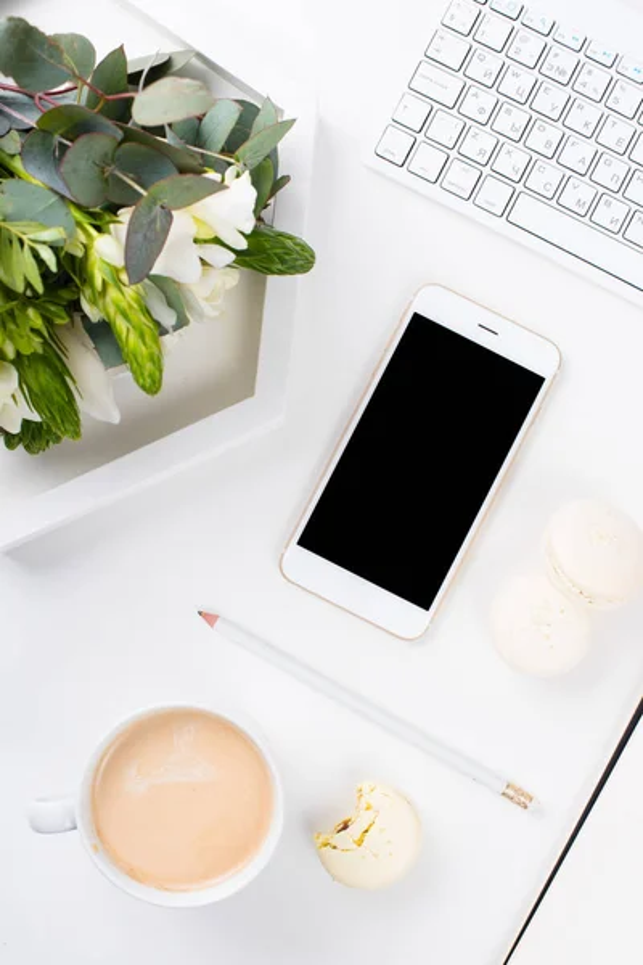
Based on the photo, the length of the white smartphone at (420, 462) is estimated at 158 millimeters.
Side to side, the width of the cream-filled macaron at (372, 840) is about 49 millimeters.
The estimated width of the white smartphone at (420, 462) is 77 millimeters.
